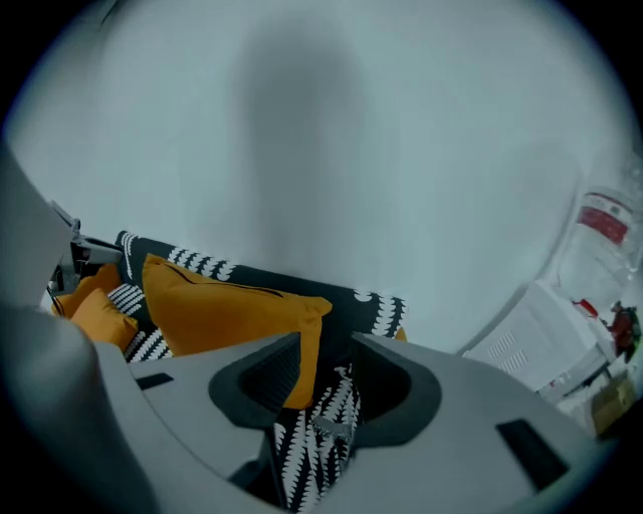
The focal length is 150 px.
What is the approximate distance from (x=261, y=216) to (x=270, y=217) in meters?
0.02

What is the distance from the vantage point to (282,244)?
34.8cm

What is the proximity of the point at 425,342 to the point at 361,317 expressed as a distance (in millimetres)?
323

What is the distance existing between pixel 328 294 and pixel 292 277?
0.10 metres

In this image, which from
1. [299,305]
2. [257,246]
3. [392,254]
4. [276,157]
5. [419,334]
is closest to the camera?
[299,305]

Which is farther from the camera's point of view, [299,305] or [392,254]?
[392,254]

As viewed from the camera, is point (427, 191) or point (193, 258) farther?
point (193, 258)

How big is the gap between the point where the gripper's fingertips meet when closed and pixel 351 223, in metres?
0.23

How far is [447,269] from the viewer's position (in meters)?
0.30

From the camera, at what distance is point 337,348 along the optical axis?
37.8 cm

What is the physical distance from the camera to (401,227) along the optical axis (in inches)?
10.97

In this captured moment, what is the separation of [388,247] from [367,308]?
155 millimetres

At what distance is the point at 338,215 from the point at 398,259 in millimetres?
164

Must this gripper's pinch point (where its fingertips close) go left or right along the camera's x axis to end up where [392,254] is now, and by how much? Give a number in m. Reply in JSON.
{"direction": "right", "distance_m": 0.151}

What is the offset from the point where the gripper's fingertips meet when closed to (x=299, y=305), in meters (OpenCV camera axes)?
(-0.030, 0.015, 0.102)

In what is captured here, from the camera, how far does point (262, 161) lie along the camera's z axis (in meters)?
0.26

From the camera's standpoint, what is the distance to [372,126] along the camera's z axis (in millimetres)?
198

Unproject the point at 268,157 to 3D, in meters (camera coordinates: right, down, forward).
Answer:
(-0.109, -0.194, 0.249)

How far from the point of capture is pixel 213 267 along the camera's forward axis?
1.265 feet

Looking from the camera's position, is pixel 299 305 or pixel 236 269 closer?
pixel 299 305

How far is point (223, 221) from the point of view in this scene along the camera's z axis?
341mm

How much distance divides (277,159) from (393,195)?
226 mm

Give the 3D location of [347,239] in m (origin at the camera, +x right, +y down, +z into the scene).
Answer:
(0.045, -0.040, 0.314)

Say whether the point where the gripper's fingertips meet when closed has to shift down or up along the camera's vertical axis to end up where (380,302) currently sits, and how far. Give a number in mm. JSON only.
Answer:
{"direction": "down", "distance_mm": 57}

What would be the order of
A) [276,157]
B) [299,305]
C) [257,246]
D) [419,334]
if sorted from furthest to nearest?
[419,334] → [257,246] → [276,157] → [299,305]

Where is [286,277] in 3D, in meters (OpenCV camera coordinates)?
(-0.101, 0.050, 0.384)

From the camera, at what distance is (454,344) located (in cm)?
43.5
